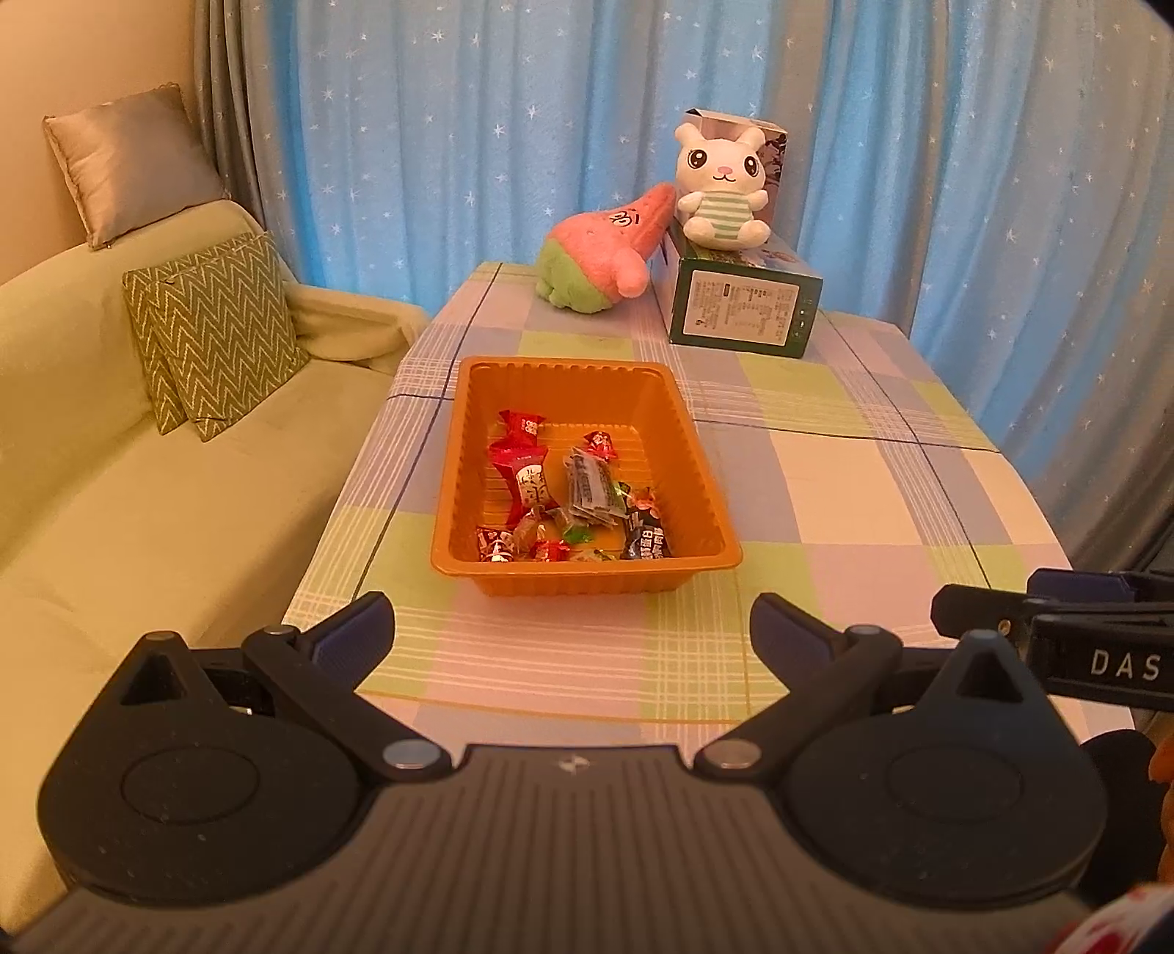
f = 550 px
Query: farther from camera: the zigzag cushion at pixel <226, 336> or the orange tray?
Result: the zigzag cushion
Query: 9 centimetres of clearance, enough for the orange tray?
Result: nope
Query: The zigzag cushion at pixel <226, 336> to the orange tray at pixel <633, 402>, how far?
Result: 95.3 centimetres
